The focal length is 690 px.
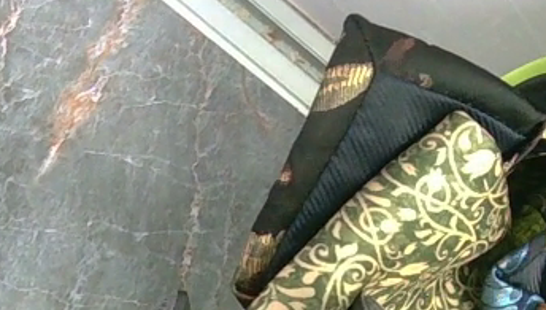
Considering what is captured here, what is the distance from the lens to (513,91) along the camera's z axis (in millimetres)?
141

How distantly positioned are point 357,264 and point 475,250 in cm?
2.6

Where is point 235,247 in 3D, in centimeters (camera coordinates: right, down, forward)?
(-1.2, 3.1, 22.4)

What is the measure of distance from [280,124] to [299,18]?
39 millimetres

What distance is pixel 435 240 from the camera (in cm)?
13.7

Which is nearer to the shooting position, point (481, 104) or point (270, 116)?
point (481, 104)

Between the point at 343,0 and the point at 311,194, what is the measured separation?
125mm

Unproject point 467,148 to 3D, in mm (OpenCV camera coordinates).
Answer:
(39, -1, 137)

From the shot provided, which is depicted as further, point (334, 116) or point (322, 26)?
point (322, 26)

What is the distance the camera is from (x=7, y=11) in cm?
22.3

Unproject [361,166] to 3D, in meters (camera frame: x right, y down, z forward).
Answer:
(0.018, 0.003, 0.139)

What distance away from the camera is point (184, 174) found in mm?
225

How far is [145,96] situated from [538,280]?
0.132 m

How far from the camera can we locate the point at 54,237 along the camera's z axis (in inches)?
8.42

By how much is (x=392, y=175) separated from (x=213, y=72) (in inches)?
4.32

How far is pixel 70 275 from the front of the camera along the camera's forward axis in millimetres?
213

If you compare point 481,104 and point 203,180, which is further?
point 203,180

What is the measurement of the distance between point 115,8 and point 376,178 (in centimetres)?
12.7

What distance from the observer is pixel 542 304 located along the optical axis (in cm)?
17.3

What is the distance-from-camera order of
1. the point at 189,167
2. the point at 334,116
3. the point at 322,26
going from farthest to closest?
1. the point at 322,26
2. the point at 189,167
3. the point at 334,116

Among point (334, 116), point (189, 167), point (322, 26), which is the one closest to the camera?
point (334, 116)

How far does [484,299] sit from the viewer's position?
16.9cm

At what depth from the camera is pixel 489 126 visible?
0.463 ft
